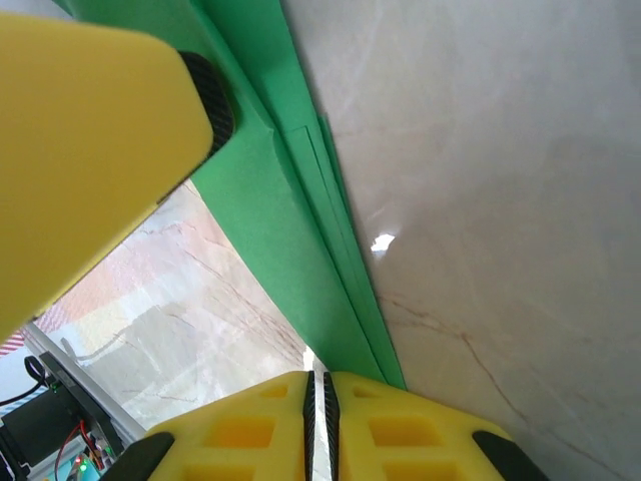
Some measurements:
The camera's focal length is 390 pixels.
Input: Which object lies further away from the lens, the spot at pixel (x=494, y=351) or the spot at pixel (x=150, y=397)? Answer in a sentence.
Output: The spot at pixel (x=150, y=397) is further.
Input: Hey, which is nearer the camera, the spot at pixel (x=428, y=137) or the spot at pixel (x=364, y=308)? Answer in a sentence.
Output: That's the spot at pixel (x=428, y=137).
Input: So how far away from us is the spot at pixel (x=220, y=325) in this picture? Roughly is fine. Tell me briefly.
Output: Roughly 12 cm from the viewpoint.
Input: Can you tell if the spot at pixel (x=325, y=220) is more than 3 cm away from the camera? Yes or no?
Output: Yes.
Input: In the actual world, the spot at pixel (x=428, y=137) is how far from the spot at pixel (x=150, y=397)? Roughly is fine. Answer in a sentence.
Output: I'd say 23 cm.
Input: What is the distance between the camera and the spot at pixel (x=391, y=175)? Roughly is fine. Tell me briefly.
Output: Estimated at 6 cm.
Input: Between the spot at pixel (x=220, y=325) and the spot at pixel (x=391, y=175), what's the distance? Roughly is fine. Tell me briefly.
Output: 8 cm or so.
